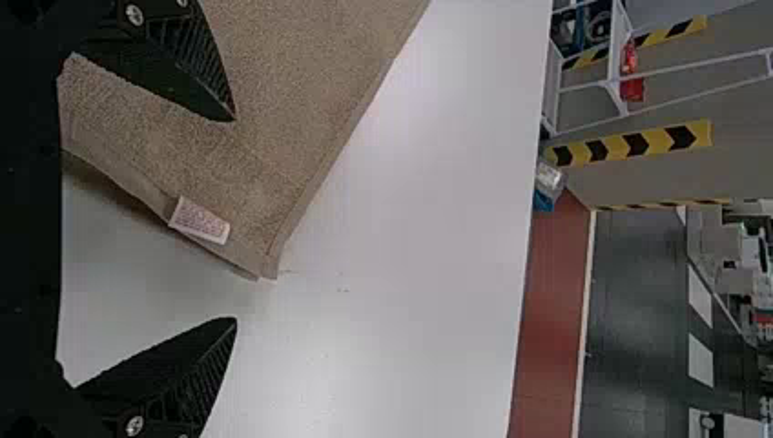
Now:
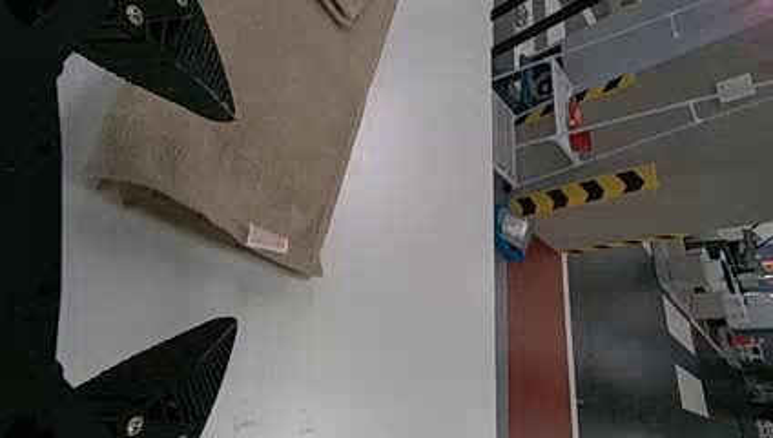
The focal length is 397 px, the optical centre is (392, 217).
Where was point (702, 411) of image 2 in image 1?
[709, 381]
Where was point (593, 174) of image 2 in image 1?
[640, 126]
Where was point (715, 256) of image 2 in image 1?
[754, 232]
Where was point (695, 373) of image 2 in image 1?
[708, 345]
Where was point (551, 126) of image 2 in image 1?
[602, 71]
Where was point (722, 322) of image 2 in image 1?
[747, 299]
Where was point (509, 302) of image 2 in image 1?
[532, 250]
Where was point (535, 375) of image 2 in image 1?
[548, 323]
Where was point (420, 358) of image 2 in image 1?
[455, 253]
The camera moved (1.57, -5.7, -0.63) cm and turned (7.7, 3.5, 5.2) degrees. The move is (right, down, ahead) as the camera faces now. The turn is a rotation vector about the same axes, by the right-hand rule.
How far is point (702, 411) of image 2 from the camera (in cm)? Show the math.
Same point in image 1: (709, 381)
Lens distortion: small
Without the rotation = (709, 381) rotated by (-7.7, -3.5, -5.2) degrees = (704, 408)
Disparity in y = 408 - 411 = -3 px, too small to triangulate
Estimated depth ≈ 575.2 cm
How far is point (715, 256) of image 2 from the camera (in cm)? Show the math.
Same point in image 1: (754, 232)
Lens distortion: small
Without the rotation = (754, 232) rotated by (-7.7, -3.5, -5.2) degrees = (717, 253)
Disparity in y = 253 - 256 = -3 px, too small to triangulate
Estimated depth ≈ 675.7 cm
